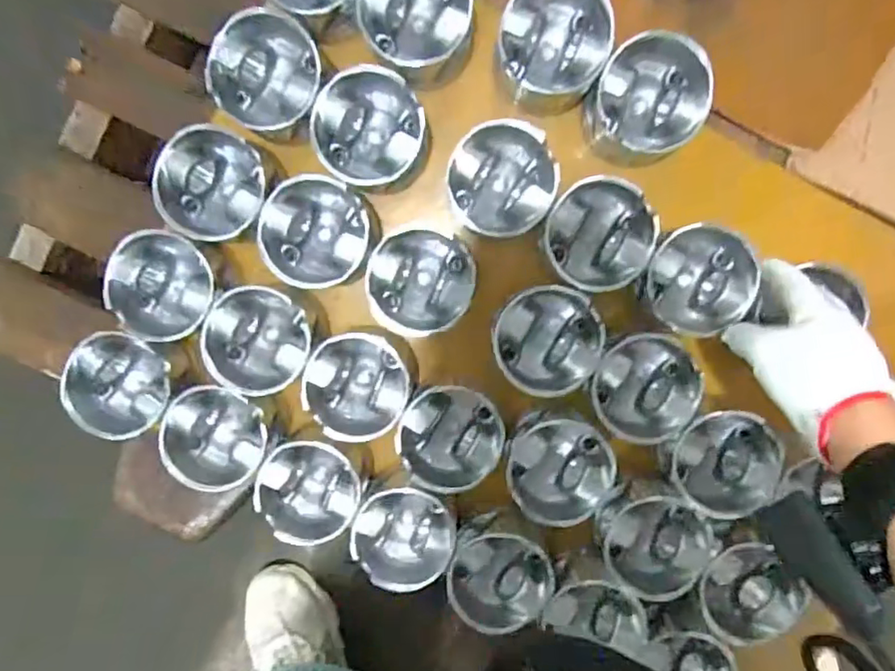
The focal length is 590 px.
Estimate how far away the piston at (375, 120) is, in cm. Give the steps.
Endpoints: (368, 64), (368, 190)
True span ≈ 10.5 cm
Apparent span = 190 - 64 = 126 px
Depth = focal length × true span / apparent span = 590 × 10.5 / 126 = 49.2 cm
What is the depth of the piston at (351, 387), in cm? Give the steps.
Endpoints: (300, 387), (414, 387)
True span ≈ 9.9 cm
Apparent span = 414 - 300 = 114 px
Depth = focal length × true span / apparent span = 590 × 9.9 / 114 = 51.2 cm
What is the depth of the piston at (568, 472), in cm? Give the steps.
Endpoints: (505, 472), (617, 472)
True span ≈ 9.9 cm
Apparent span = 617 - 505 = 112 px
Depth = focal length × true span / apparent span = 590 × 9.9 / 112 = 52.2 cm
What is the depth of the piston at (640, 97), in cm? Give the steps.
Endpoints: (649, 30), (649, 162)
True span ≈ 10.8 cm
Apparent span = 162 - 30 = 132 px
Depth = focal length × true span / apparent span = 590 × 10.8 / 132 = 48.3 cm
